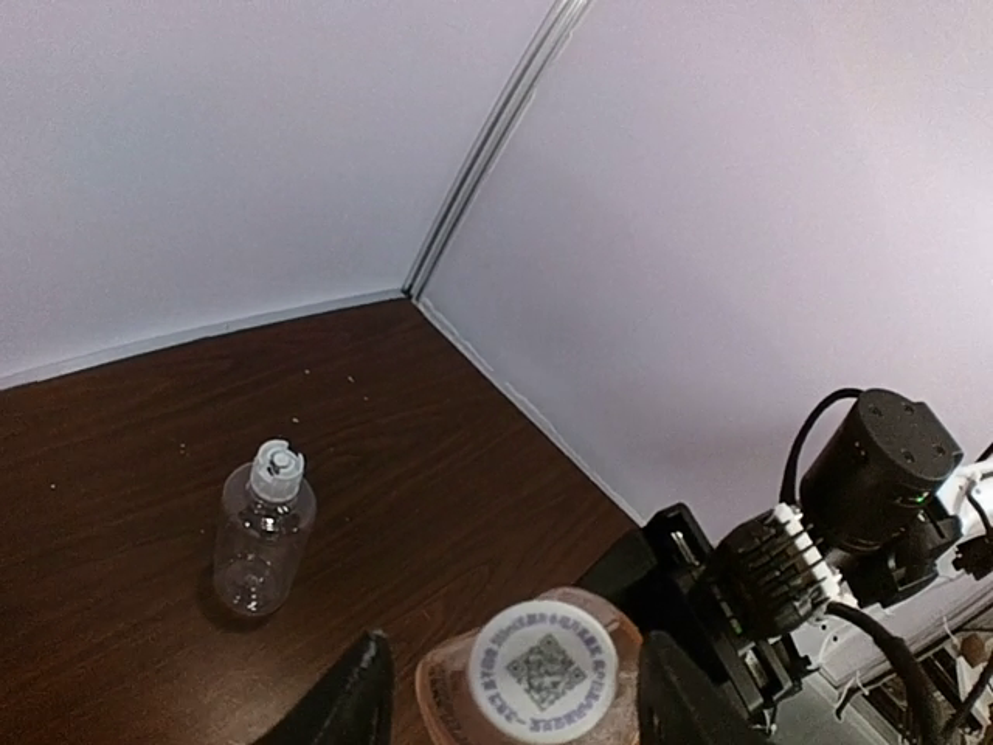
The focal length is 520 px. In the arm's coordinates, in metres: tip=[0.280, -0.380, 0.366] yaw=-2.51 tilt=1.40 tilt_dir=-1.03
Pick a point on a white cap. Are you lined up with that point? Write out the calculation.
White cap: at (543, 660)
Where the gripper would land, going straight down: (516, 658)
Error right in the picture ≈ 0.002 m
Error up in the picture ≈ -0.004 m
Picture right, in the arm's axes = (cos(yaw), sin(yaw)) = (cos(-2.51), sin(-2.51)) = (-0.807, -0.590)
Picture up, in the arm's axes = (-sin(yaw), cos(yaw)) = (0.590, -0.807)
Move = error right * picture right + error up * picture up = 0.002 * (-0.807, -0.590) + (-0.004) * (0.590, -0.807) = (-0.004, 0.002) m
Goal = tip + move = (0.280, -0.380) + (-0.004, 0.002) = (0.276, -0.378) m
Distance to move = sqrt((-0.004)^2 + 0.002^2) = 0.004 m
Lined up (within 0.02 m)? 0.004 < 0.02, so yes
